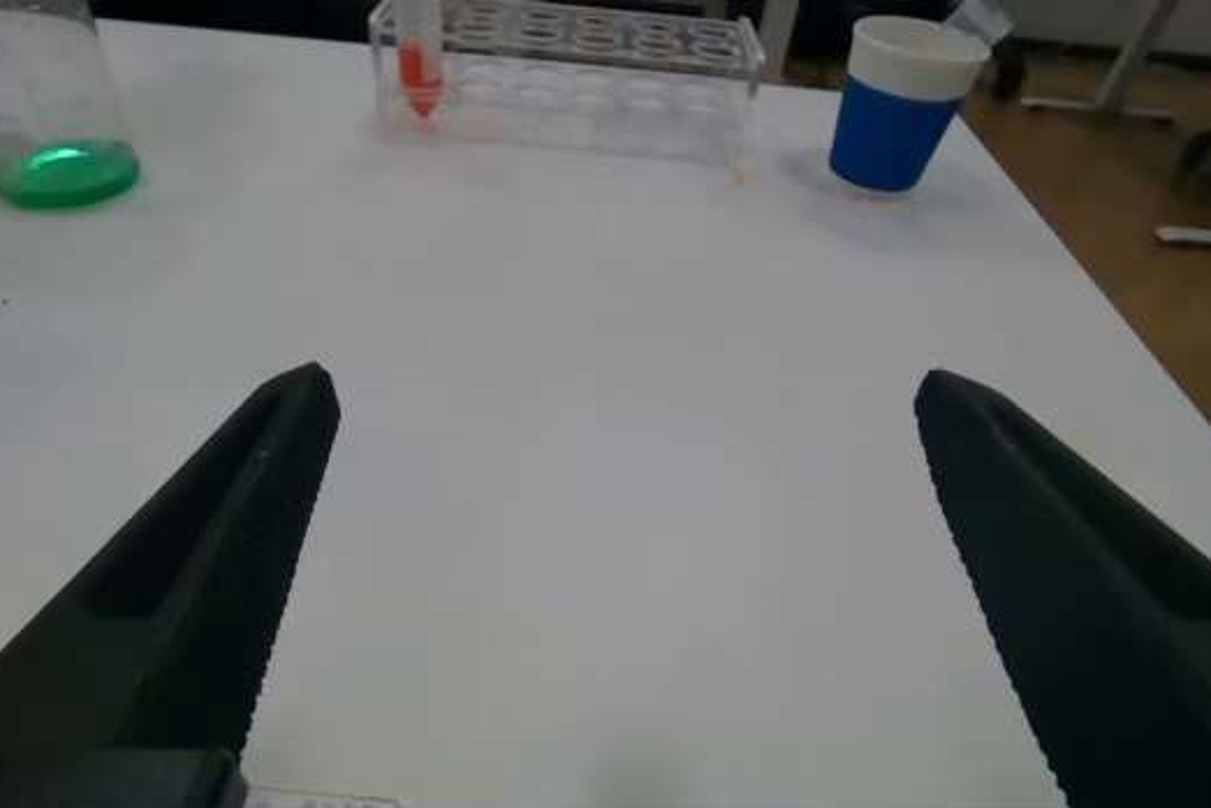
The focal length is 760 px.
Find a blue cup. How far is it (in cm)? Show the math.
Pixel: (913, 59)
Endpoints: (844, 94), (953, 115)
Apparent size = sqrt((953 - 844)^2 + (115 - 94)^2) = 111 px
Real size ≈ 6.4 cm
Depth = focal length * real size / apparent size = 760 * 6.4 / 111 = 43.8 cm
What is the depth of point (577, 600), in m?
0.254
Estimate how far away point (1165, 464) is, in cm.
32.5
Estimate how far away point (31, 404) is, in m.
0.297
